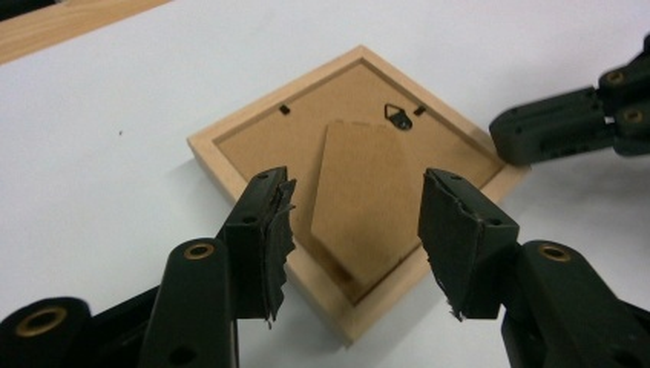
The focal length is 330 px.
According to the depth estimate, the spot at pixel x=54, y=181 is 18.5 centimeters from the camera.
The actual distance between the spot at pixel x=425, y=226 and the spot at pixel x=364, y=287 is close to 4.3 centimeters.
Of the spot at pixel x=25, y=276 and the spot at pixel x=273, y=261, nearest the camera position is the spot at pixel x=273, y=261.
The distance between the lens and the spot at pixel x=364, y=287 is 13.0 centimeters.
